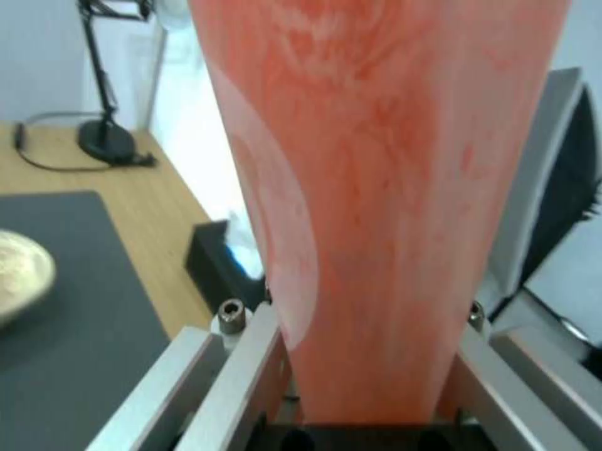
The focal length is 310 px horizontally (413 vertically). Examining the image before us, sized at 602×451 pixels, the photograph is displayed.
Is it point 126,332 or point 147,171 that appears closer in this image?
point 126,332

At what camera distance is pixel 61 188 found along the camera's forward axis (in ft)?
2.137

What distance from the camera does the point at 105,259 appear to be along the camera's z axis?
60.5cm

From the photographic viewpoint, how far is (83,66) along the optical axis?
1.191 meters

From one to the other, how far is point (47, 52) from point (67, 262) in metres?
0.895

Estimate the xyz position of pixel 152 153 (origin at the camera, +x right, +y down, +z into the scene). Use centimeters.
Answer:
(-42.8, -16.0, 87.3)

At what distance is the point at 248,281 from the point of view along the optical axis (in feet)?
2.083

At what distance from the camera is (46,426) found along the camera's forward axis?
416 millimetres

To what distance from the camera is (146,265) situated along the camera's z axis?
0.643 metres

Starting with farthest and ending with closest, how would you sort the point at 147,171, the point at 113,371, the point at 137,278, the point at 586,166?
the point at 586,166 > the point at 147,171 > the point at 137,278 > the point at 113,371

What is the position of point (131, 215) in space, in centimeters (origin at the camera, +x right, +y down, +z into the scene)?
(-39.4, -2.2, 70.2)

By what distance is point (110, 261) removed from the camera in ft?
1.993

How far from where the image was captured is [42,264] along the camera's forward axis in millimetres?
482

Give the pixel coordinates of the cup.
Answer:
(377, 207)

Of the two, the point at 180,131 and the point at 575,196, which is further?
the point at 575,196

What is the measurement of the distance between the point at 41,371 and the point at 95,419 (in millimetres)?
96

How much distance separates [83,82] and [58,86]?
82 mm

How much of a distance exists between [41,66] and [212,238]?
99.2 cm
